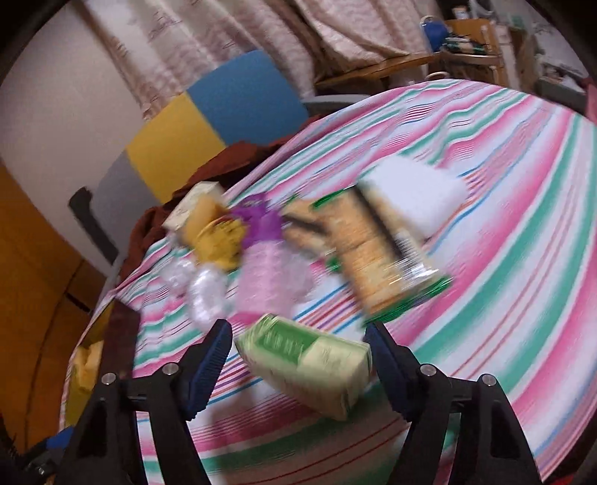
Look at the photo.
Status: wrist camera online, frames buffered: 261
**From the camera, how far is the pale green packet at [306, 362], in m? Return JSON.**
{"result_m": 0.094}

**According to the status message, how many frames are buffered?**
261 frames

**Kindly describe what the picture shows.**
The picture shows assorted packaged goods and other small items on a striped surface, with a chair and curtains in the background and two dark gripper fingers in the foreground.

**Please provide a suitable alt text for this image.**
A black gripper is positioned before a small carton on a cluttered table with a striped cloth.

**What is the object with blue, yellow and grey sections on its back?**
A chair

